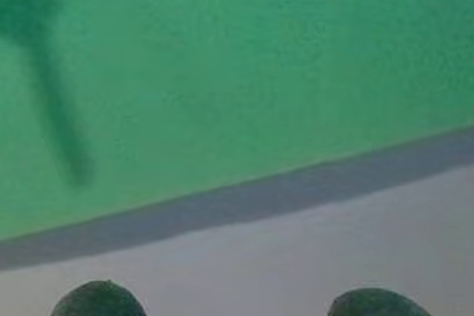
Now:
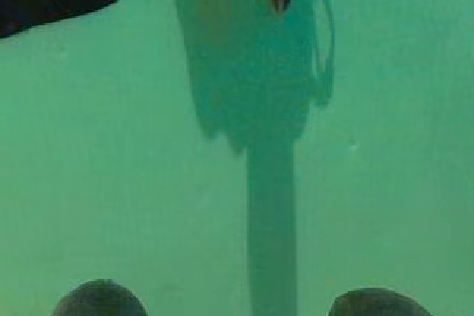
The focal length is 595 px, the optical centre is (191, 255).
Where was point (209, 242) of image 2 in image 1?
[18, 98]
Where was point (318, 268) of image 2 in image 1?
[90, 110]
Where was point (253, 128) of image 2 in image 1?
[24, 26]
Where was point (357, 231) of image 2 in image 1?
[107, 85]
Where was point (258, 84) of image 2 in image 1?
[19, 1]
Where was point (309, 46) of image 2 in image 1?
out of view
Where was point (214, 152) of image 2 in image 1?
[6, 43]
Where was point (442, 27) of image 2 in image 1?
out of view
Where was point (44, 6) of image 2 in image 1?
out of view
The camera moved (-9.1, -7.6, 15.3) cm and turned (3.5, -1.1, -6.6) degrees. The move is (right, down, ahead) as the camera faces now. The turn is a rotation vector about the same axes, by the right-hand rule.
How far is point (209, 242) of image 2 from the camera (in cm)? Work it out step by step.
In image 1: (18, 98)
Lens distortion: small
With the camera's turn undone = (18, 98) rotated by (-3.5, 1.1, 6.6) degrees = (49, 119)
Parallax in x = 49 - 209 = -160 px
Pixels from centre = 49 - 191 = -142 px
Depth = (focal length * move right - pixels from centre * move ahead) / parallax = (595 * (-9.1) - (-142) * 15.3) / (-160) = (-5414.5 - (-2172.6)) / (-160) = -3241.9 / (-160) = 20.3 cm
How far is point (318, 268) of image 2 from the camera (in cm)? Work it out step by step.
In image 1: (90, 110)
Lens distortion: small
With the camera's turn undone = (90, 110) rotated by (-3.5, 1.1, 6.6) degrees = (118, 138)
Parallax in x = 118 - 318 = -200 px
Pixels from centre = 118 - 191 = -73 px
Depth = (focal length * move right - pixels from centre * move ahead) / parallax = (595 * (-9.1) - (-73) * 15.3) / (-200) = (-5414.5 - (-1116.9)) / (-200) = -4297.6 / (-200) = 21.5 cm
